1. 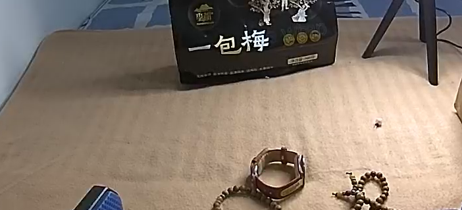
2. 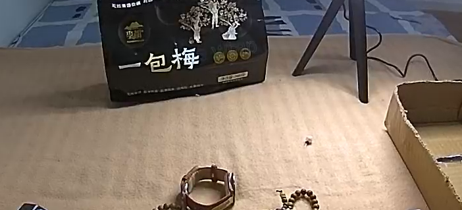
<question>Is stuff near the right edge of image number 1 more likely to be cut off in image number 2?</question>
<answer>no</answer>
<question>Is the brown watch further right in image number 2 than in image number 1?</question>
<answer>no</answer>
